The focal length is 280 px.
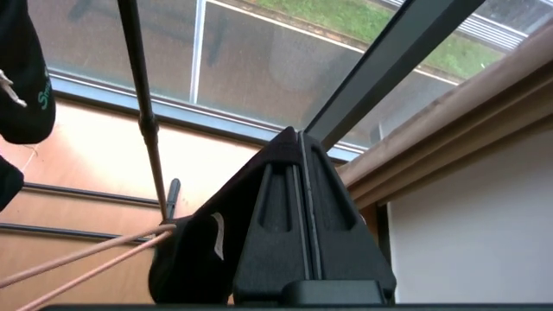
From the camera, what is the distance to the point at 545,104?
673 millimetres

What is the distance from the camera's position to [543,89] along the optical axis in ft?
2.17

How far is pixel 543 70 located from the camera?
2.121 ft

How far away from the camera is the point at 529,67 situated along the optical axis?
654 millimetres

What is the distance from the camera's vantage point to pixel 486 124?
0.80 metres

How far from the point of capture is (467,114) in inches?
32.20

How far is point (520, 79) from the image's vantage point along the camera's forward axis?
0.68 m

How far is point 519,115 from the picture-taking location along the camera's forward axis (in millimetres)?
725

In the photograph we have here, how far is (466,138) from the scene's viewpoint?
2.830 feet
